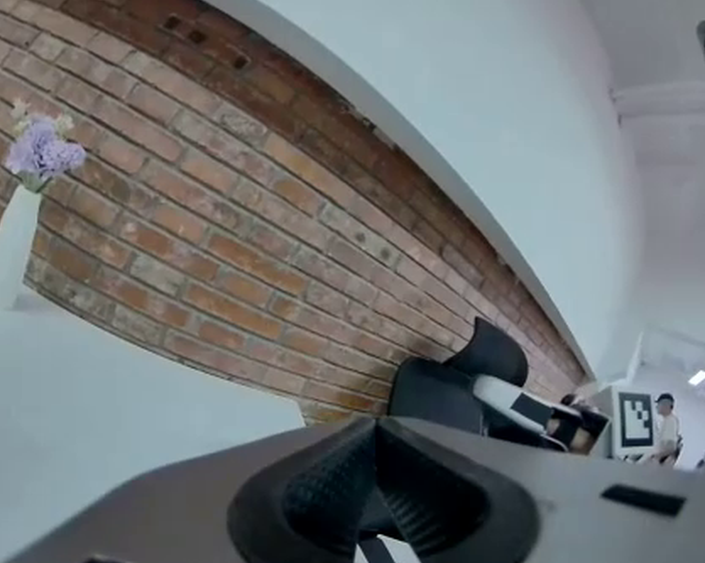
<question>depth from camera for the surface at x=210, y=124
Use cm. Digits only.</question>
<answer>46.0</answer>
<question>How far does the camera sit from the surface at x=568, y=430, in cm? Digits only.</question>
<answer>16.7</answer>
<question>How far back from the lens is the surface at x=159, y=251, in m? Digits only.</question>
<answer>0.471</answer>
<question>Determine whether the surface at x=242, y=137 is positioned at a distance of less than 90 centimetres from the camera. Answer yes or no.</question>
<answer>yes</answer>
